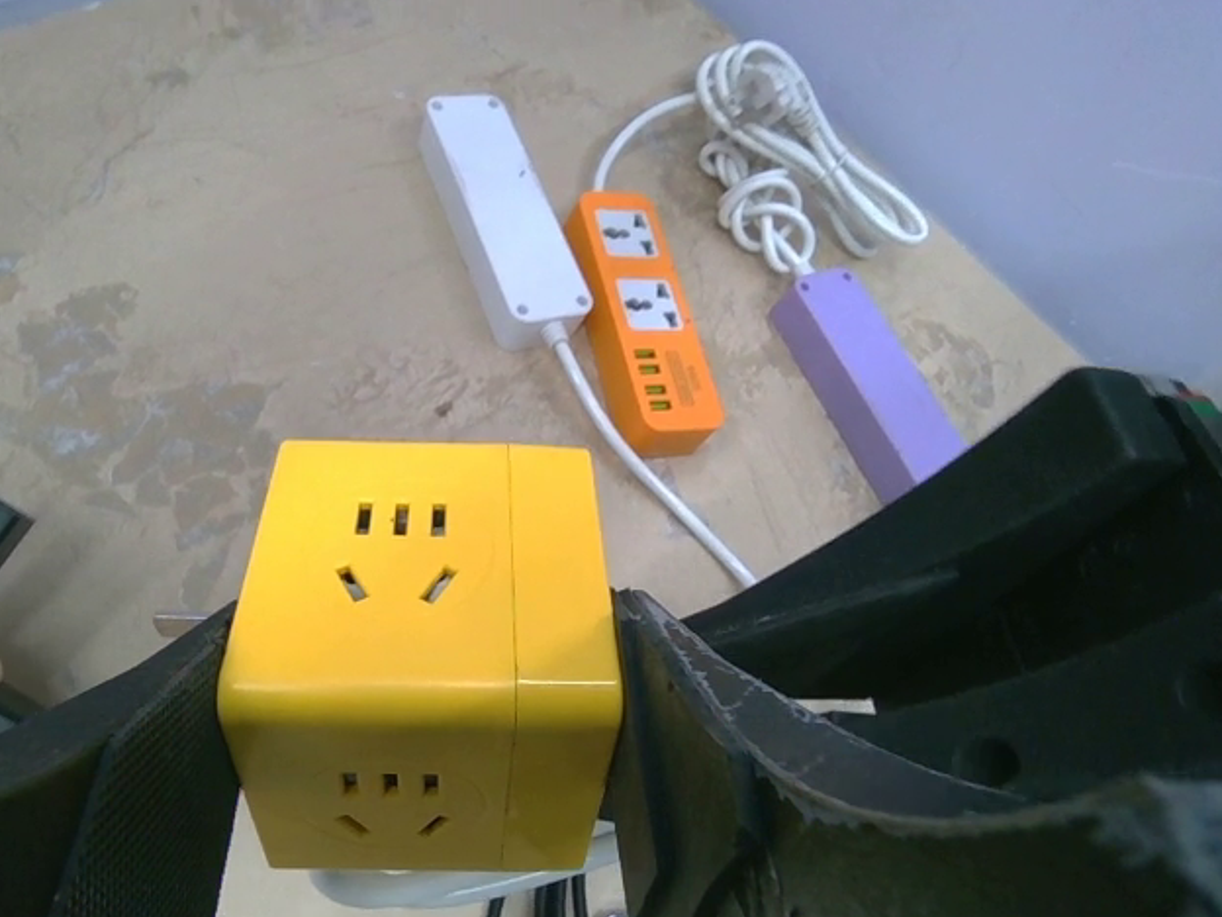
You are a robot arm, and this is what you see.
Robot gripper fingers open to 4.4 inches: is the orange power strip located at (643, 334) narrow enough to fit between them?
a) Yes
b) No
Answer: a
On the image's horizontal axis, does the purple box located at (868, 383) fall left or right of the orange power strip located at (643, 334)?
a) left
b) right
Answer: b
Does the white power strip located at (512, 240) measure wider than 1.2 inches?
a) Yes
b) No
Answer: a
To reach the yellow cube socket located at (423, 694), which way would the orange power strip located at (643, 334) need to slide across the image, right or left?
a) right
b) left
Answer: b
in the image, relative to the white power strip located at (512, 240), is the purple box located at (868, 383) left or right?
a) right
b) left
Answer: a
For the purple box located at (868, 383) to reach the yellow cube socket located at (423, 694), which depth direction relative to the camera is needed: farther or closer?
a) closer
b) farther
Answer: a
Toward the white power strip located at (512, 240) in the image: is the yellow cube socket located at (423, 694) moved up or down?
a) up
b) down
Answer: a
Does the yellow cube socket located at (423, 694) span more than 4 inches in width?
a) No
b) Yes
Answer: a
